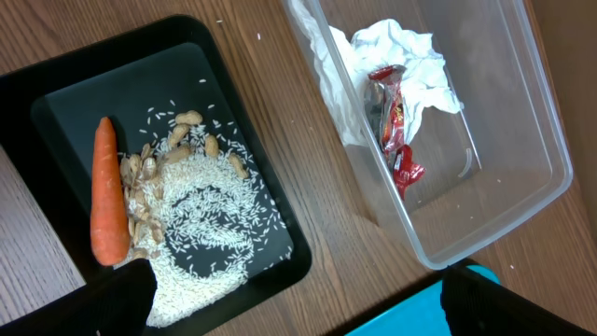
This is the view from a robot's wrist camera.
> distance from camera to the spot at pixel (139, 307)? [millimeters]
87 millimeters
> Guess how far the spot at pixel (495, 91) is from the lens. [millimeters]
332 millimeters
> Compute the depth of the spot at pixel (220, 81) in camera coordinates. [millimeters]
304 millimeters
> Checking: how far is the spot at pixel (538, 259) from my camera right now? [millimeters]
426 millimeters
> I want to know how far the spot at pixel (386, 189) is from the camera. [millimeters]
265 millimeters
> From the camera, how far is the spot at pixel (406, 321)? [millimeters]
376 millimeters
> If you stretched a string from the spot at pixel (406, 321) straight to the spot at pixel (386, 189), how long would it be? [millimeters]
213 millimeters
